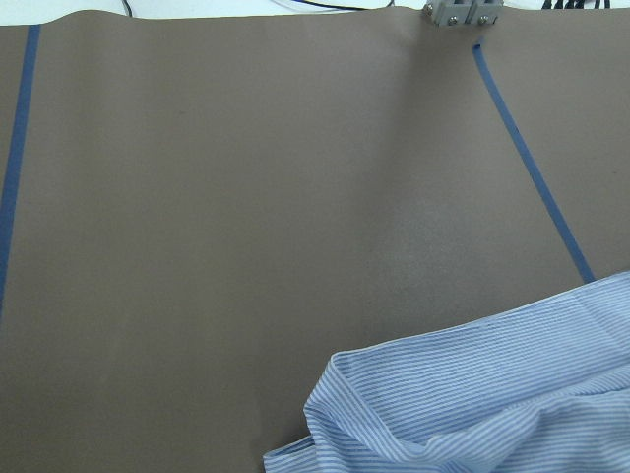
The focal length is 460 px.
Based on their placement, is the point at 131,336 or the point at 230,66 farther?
the point at 230,66

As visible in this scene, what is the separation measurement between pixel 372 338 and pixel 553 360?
0.117 m

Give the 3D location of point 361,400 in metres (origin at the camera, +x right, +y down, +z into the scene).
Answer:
(0.026, 0.090, 0.256)

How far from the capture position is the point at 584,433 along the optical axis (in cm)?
25.7

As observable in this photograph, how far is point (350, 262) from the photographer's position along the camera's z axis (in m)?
0.319

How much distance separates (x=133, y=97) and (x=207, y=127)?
6.7 centimetres

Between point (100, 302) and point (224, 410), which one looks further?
point (100, 302)

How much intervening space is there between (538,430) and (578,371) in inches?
2.29

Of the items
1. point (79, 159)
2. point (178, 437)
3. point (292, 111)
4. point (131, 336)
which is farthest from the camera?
point (292, 111)

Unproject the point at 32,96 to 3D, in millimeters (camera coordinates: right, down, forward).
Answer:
(-223, -113, 360)

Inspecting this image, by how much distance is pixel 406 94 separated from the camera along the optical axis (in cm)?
40.5

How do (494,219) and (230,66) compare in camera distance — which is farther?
(230,66)

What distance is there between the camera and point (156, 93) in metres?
0.374

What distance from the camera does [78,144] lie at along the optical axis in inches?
13.47

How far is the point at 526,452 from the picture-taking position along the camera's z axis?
0.844 feet

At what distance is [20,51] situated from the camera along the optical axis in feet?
1.251

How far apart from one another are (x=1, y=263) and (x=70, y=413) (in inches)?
4.34

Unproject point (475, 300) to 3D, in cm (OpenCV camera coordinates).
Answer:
(11.1, 4.2, 31.6)

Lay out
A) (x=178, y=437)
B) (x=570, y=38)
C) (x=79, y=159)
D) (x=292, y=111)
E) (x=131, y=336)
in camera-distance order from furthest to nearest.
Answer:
(x=570, y=38) > (x=292, y=111) > (x=79, y=159) > (x=131, y=336) > (x=178, y=437)

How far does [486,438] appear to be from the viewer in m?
0.245

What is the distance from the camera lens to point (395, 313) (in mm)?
304

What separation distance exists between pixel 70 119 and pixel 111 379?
0.678ft

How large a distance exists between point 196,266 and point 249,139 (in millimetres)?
116
